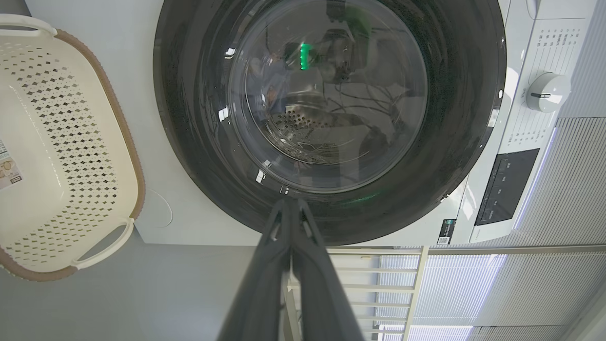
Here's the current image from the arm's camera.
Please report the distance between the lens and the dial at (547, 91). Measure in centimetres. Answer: ~29.7 cm
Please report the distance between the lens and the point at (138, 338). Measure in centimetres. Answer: ~53.7 cm
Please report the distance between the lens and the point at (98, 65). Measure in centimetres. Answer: ~32.7 cm
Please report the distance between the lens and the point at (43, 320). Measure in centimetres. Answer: ~34.8 cm
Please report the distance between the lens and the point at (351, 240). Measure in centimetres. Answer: ~41.5 cm
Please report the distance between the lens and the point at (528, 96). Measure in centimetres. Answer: ~31.0 cm
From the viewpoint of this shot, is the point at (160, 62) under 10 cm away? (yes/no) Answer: no
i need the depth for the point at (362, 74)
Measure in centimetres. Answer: ~33.6 cm
